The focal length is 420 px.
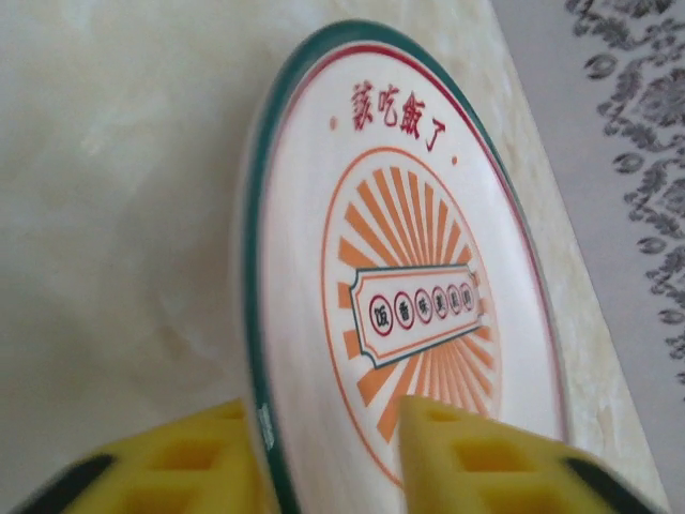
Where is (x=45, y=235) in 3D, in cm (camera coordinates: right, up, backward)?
(-6.8, 0.6, -9.7)

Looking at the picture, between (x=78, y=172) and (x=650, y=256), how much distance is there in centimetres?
32.0

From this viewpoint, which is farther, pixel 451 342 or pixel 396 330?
pixel 451 342

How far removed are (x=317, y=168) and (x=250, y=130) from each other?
0.025m

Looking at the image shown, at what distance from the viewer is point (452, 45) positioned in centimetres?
21.4

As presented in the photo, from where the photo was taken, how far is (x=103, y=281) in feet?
0.342

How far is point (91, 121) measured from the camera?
0.105 m

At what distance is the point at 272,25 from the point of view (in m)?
0.143

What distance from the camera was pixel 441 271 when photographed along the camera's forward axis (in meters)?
0.187

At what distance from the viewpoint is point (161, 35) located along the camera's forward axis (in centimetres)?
11.8

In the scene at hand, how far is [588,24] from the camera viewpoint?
0.732 ft

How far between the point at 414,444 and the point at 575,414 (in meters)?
0.258

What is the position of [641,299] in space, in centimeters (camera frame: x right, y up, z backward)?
(21.6, -2.7, -29.4)

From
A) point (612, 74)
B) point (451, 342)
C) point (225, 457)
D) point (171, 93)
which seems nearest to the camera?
point (225, 457)

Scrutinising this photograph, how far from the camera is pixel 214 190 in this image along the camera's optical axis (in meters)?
0.125

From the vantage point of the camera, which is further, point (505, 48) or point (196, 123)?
point (505, 48)
